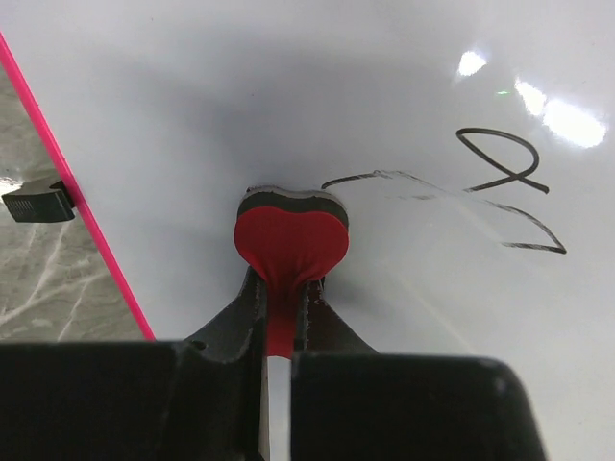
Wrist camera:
Operator: Tell me the distance from the viewpoint to the whiteboard at (240,86). Round it.
Robot: 0.12 metres
Operator: Give me the range from the camera to the red eraser at (291,240). Round it.
Robot: 0.12 metres
Operator: Which of point (125,259) or point (502,60) is the shorter distance from the camera?
Robot: point (502,60)
Operator: what's the real distance the red eraser at (291,240) to point (252,119)
Round it.
Robot: 0.04 metres
Operator: How far from the camera would you say point (358,220) is? Round it.
Robot: 0.14 metres
Operator: What's nearer the camera in this picture, point (252,217) or point (305,322)?
Robot: point (305,322)
Operator: How far is the whiteboard at (240,86) away from point (358,220)? Round it.
Robot: 0.06 metres
